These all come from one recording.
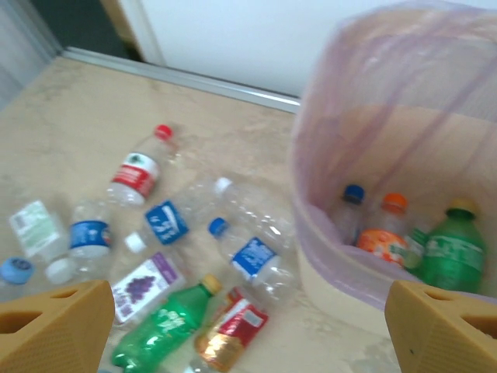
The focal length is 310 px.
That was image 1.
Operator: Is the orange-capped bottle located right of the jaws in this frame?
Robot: Yes.
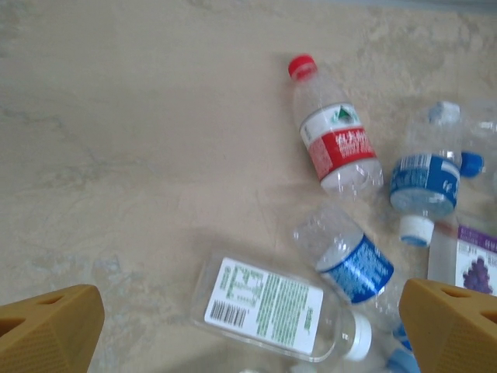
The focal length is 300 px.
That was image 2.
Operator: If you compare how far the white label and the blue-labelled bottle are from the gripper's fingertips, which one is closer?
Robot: The white label.
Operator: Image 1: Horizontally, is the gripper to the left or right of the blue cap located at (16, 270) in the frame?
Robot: Right.
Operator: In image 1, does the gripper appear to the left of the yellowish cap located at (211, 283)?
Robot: No.
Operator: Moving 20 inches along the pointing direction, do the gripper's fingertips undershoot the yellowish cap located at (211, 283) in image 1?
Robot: No.
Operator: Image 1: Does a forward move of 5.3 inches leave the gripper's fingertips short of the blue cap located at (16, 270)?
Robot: Yes.
